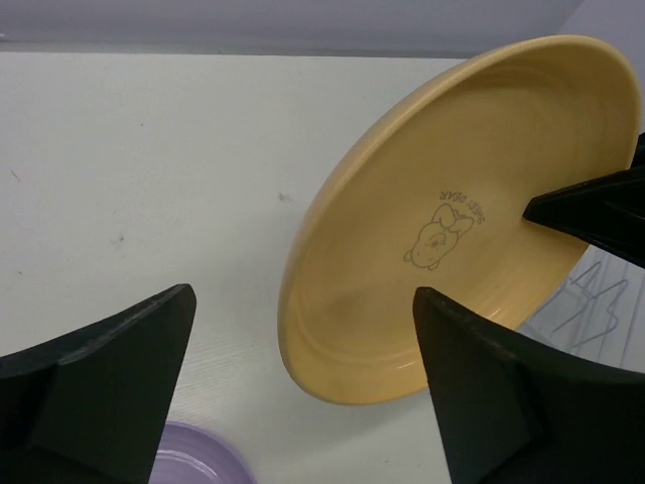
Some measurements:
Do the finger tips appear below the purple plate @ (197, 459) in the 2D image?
No.
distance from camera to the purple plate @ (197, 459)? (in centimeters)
~34.3cm.
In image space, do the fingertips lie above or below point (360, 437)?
Above.
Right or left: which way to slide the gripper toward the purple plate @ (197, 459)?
Left.
